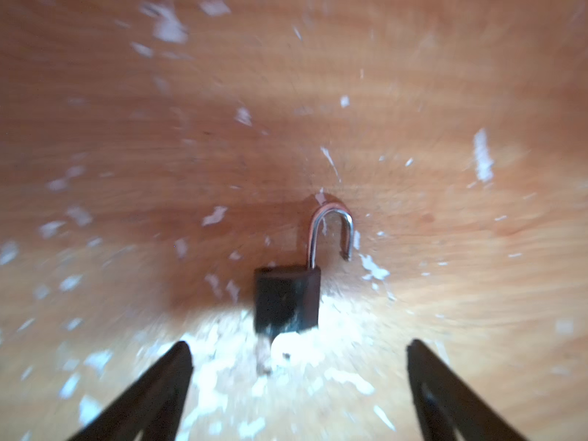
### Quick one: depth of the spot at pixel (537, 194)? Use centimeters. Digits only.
15.8

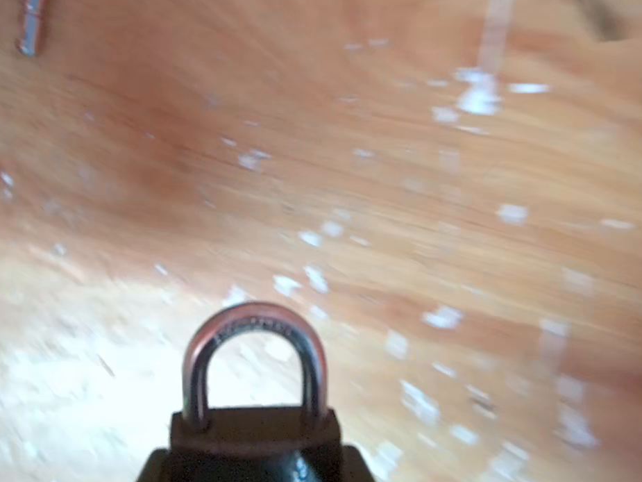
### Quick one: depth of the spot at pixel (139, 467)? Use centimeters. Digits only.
15.8

